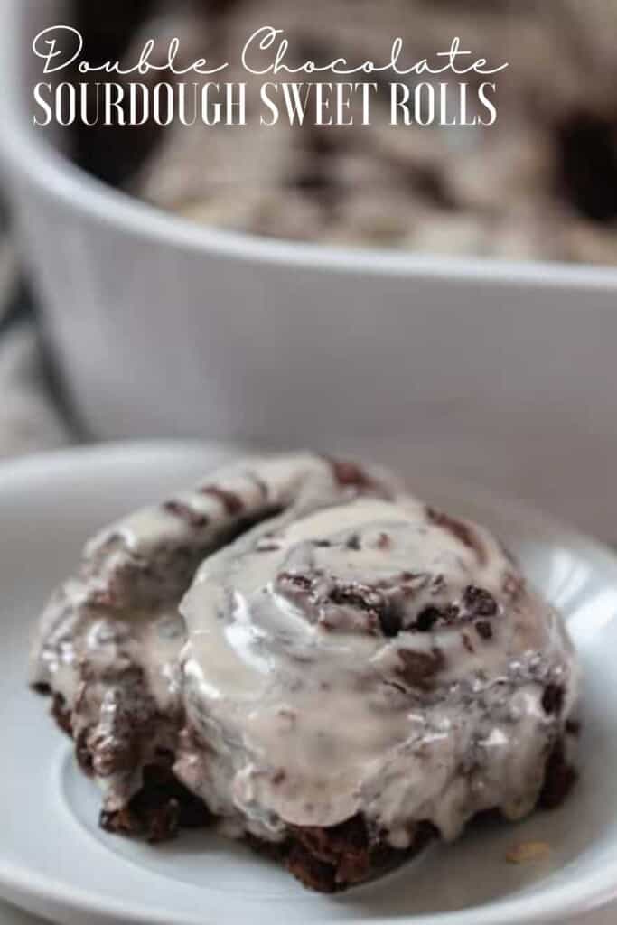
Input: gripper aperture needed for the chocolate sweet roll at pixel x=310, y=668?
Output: Best guess: 0.100 metres.
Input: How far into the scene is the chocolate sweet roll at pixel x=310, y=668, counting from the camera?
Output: It's 0.464 metres away.
